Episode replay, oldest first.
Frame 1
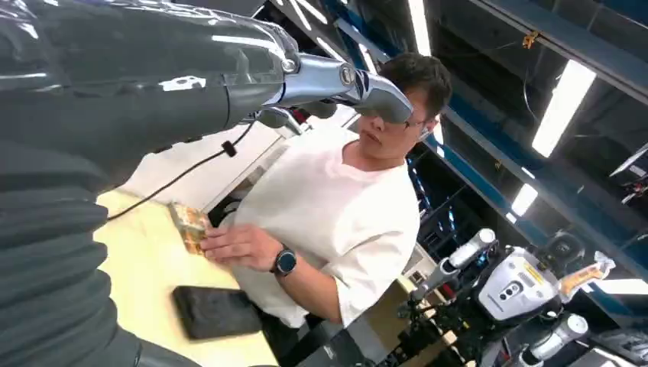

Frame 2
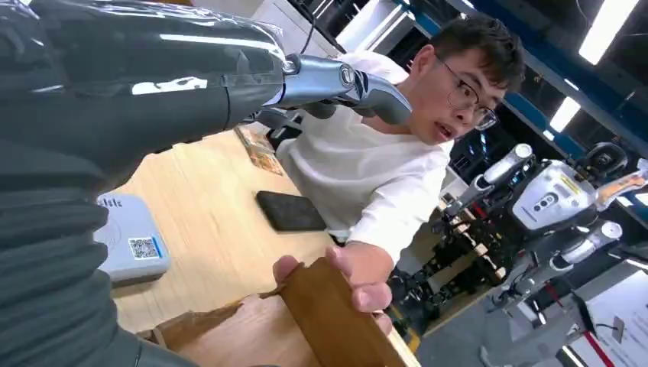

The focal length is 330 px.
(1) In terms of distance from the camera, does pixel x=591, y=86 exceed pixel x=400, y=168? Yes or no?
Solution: yes
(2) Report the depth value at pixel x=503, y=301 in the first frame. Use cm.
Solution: 169
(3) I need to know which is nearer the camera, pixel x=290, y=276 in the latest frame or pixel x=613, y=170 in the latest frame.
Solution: pixel x=290, y=276 in the latest frame
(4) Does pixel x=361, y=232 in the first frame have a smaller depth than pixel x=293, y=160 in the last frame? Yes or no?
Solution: yes
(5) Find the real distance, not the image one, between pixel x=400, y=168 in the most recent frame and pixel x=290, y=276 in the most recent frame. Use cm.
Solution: 43
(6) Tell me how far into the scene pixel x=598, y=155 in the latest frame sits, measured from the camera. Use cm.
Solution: 178
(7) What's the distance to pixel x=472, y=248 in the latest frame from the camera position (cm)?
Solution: 203
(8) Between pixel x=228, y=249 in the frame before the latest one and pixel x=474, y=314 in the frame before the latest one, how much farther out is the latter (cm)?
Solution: 126
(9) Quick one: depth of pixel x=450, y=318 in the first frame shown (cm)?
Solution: 190
